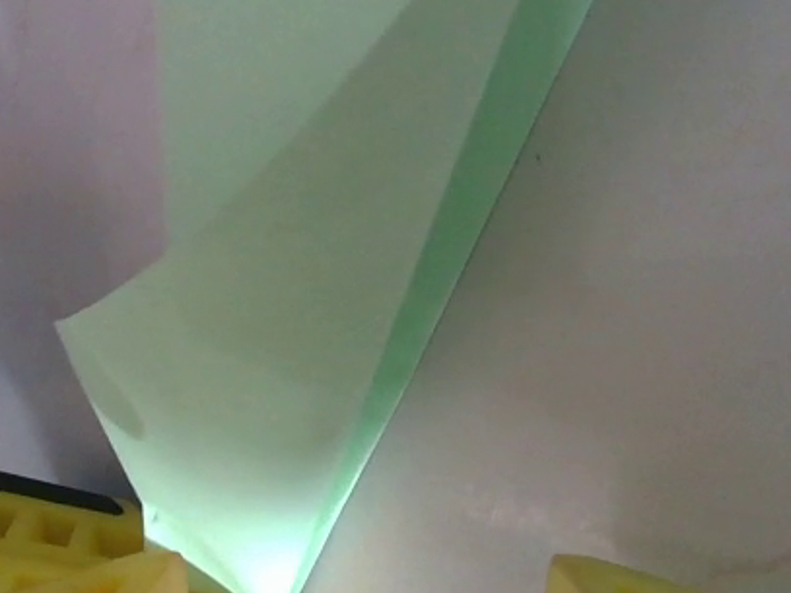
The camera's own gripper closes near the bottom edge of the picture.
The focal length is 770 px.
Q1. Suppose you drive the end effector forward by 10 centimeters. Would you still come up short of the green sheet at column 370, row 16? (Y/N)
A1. N.

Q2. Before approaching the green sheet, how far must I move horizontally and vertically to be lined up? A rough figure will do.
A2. Right by 0 centimeters, up by 6 centimeters.

